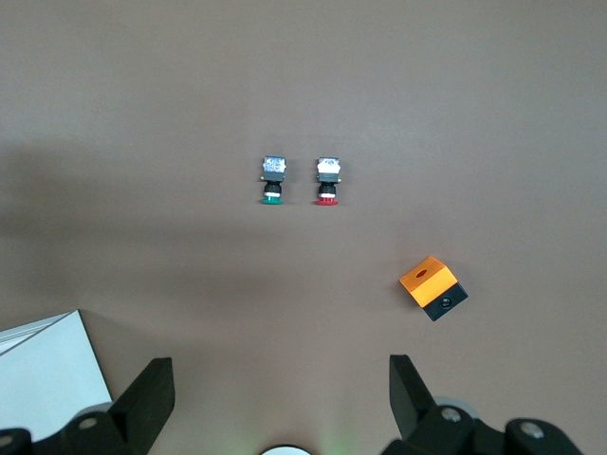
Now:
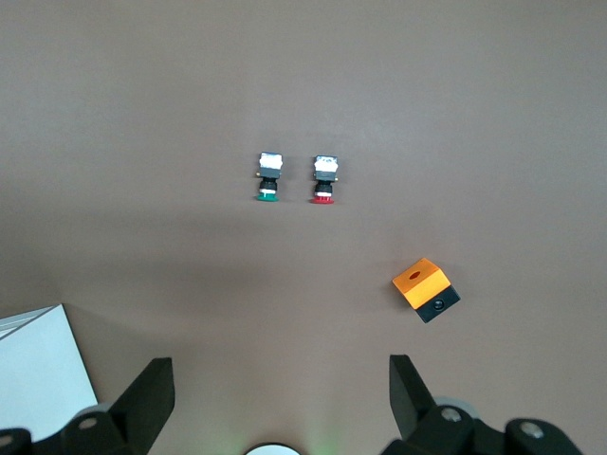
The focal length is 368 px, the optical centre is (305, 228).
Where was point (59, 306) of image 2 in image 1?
[75, 312]
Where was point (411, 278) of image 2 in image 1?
[417, 276]
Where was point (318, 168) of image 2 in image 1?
[321, 170]
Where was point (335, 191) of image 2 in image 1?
[338, 192]
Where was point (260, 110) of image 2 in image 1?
[262, 115]
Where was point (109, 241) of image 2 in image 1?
[121, 247]
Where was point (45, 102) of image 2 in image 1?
[57, 116]
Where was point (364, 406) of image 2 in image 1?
[375, 406]
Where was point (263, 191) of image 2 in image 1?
[267, 195]
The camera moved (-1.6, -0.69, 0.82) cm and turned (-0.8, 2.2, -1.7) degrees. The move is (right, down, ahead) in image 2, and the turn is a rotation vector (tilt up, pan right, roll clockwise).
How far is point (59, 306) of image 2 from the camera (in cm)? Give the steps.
Same point in image 1: (75, 312)
Lens distortion: small
Corrected for the turn = (75, 312) rotated by (0.8, -2.2, 1.7) degrees = (53, 301)
Shift in x = 53 − 59 = -6 px, too small to triangulate
Depth ≈ 64.8 cm
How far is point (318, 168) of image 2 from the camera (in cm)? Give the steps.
Same point in image 1: (321, 170)
Lens distortion: small
Corrected for the turn = (321, 170) rotated by (0.8, -2.2, 1.7) degrees = (309, 165)
Shift in x = 309 − 318 = -9 px, too small to triangulate
Depth ≈ 59.9 cm
